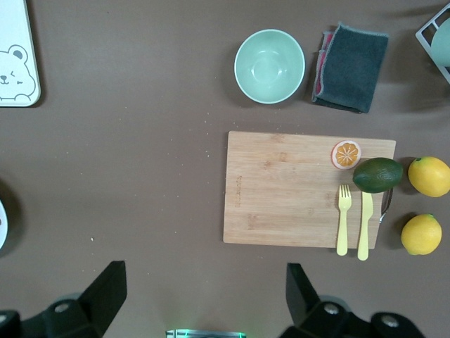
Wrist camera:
Please estimate how far the orange slice lies ahead of the gripper tips along its pointing axis. Give it in cm. A rough figure will do. Digits only.
=> 37
Forward gap along the gripper's pointing direction between gripper tips and the cutting board at (283, 179) (cm)? A rough figure will do. Digits only.
=> 38
Lining up with the orange slice — what's the left/right and up/down move for the gripper (cm)? A rough figure will do.
=> 25 right, then 5 up
After a 70 centimeters push forward along its pointing axis, is the end effector still shy of the avocado?
=> no
Operator question: how far should I jog the arm left/right and up/down to center on the avocado (cm)? A rough figure will do.
=> 29 right, then 2 up
